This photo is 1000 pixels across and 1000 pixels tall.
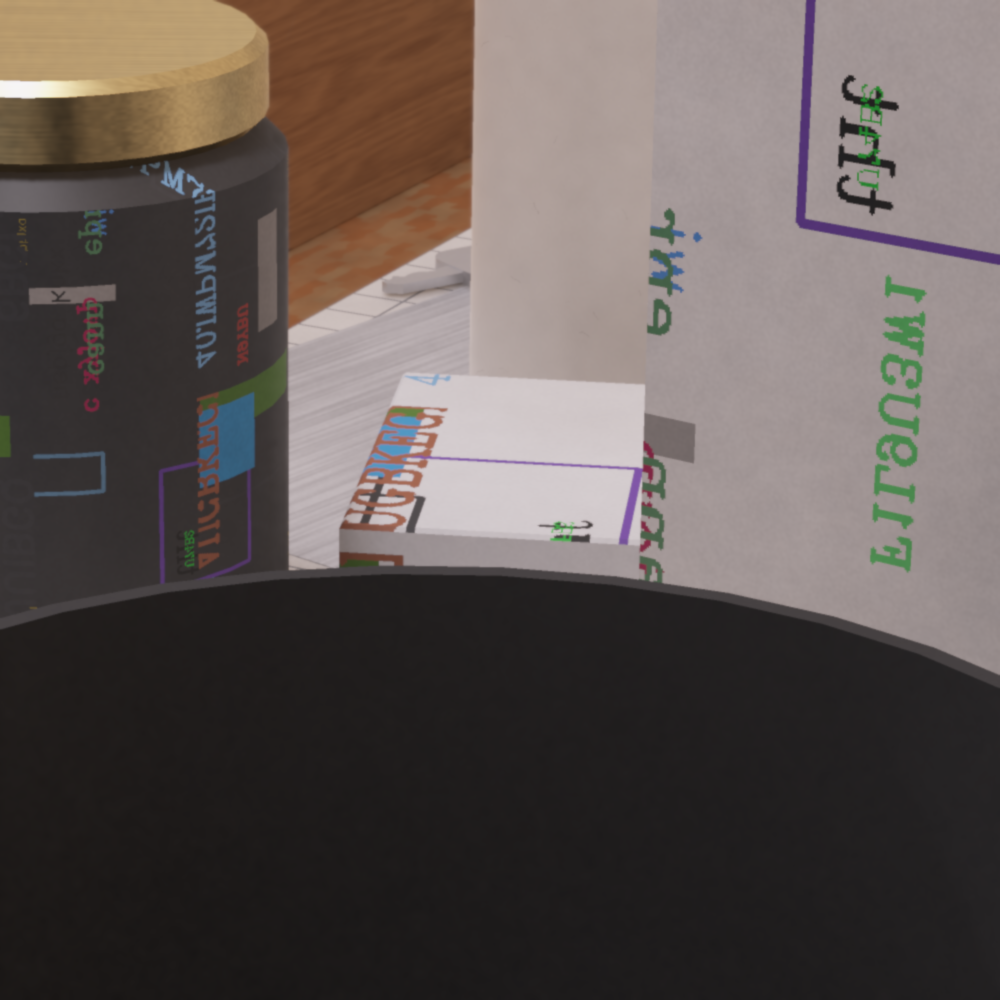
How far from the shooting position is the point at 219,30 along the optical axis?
64.2 cm

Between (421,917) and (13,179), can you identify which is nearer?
(421,917)

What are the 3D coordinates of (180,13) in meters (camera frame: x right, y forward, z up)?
(-0.055, 0.653, 0.083)

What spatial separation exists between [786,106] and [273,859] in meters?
0.15

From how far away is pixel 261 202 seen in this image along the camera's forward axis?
0.63 meters

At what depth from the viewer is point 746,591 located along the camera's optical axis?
0.60m

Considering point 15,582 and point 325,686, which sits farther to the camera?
point 15,582

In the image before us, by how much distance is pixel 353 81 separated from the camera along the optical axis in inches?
124.63

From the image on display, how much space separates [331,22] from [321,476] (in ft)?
7.71

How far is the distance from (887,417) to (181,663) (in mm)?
140

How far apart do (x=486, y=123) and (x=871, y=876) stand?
0.36 meters

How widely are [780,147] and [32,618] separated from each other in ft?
0.52

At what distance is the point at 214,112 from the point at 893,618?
139mm

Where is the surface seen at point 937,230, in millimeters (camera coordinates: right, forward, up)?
(65, 564, 40)

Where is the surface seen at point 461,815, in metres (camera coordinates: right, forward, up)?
(-0.005, 0.498, -0.041)

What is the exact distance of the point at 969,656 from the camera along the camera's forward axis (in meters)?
0.58

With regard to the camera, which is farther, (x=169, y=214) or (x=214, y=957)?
(x=169, y=214)

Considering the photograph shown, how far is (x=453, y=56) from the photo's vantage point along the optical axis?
3.33m

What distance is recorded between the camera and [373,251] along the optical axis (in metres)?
3.13

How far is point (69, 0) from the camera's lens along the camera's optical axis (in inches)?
26.01

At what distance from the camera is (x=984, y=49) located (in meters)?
0.55
